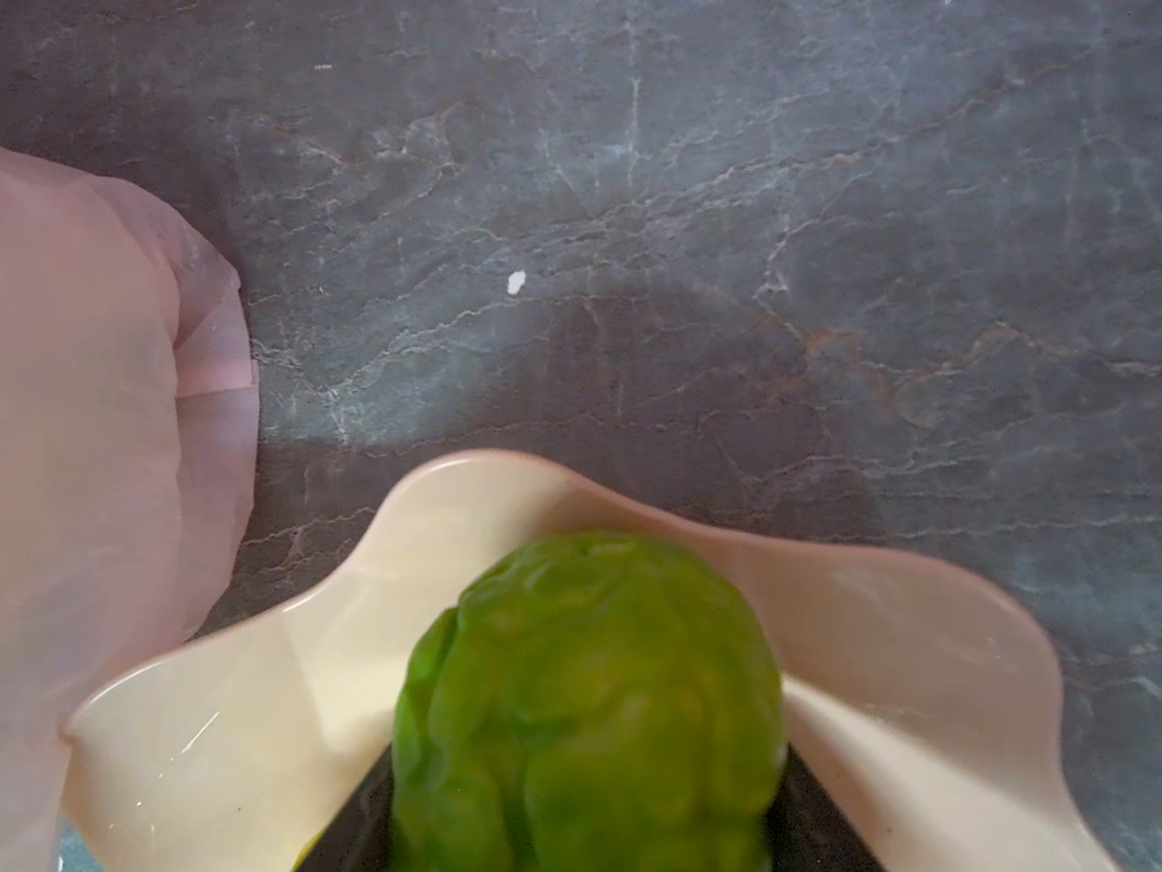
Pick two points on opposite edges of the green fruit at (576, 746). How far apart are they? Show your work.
Actual size ≈ 5.6 cm
Edges: (393, 746), (785, 746)
Size in pixels = 785 - 393 = 392 px
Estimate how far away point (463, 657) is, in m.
0.080
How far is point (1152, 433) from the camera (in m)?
0.154
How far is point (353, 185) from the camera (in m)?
0.186
